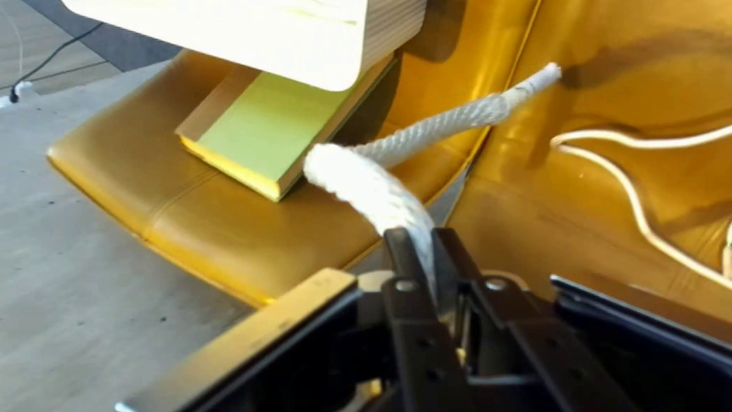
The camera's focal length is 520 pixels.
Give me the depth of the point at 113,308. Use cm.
58.6 cm.
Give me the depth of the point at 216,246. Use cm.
45.2 cm.
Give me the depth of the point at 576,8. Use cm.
45.3 cm.
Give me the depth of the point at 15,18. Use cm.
193.6 cm.
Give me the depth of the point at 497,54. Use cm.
50.3 cm.
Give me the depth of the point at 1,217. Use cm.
61.6 cm.
